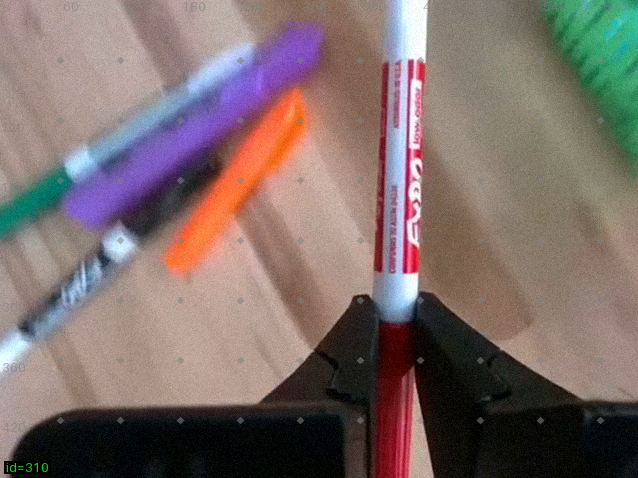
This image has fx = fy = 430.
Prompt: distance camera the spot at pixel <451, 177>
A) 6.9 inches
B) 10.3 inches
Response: A) 6.9 inches

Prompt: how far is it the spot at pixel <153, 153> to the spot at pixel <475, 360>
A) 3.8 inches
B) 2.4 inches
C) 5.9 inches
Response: C) 5.9 inches

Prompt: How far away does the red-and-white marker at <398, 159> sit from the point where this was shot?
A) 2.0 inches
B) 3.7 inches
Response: B) 3.7 inches

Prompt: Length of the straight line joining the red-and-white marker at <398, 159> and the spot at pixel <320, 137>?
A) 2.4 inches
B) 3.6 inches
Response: B) 3.6 inches

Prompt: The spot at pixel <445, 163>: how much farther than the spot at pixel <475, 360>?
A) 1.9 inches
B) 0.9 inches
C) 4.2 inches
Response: C) 4.2 inches

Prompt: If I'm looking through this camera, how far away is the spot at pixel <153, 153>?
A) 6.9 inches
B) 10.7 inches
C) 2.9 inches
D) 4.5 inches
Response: A) 6.9 inches

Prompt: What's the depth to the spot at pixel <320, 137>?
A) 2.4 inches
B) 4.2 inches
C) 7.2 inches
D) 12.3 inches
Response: C) 7.2 inches

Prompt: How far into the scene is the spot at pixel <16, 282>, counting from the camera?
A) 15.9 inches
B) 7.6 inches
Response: B) 7.6 inches

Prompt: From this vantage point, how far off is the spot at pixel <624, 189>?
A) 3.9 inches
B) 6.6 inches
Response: B) 6.6 inches

